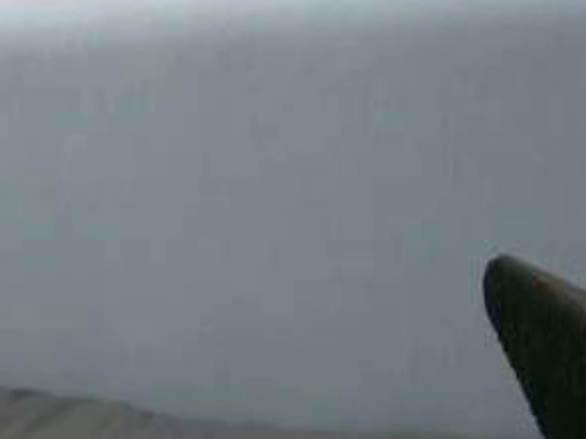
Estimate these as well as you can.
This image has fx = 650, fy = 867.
In this image, the depth of the spot at <94, 277> is roughly 74.4 centimetres.
In this image, the depth of the spot at <273, 257> is roughly 72.6 centimetres.
By my estimate, the spot at <279, 171> is 70.7 centimetres from the camera.
The image puts the spot at <197, 104> at a depth of 70.0 centimetres.
Along the camera's viewing axis, the spot at <445, 179> is 70.2 centimetres out.
The estimated depth of the spot at <320, 130> from the camera is 69.8 centimetres.
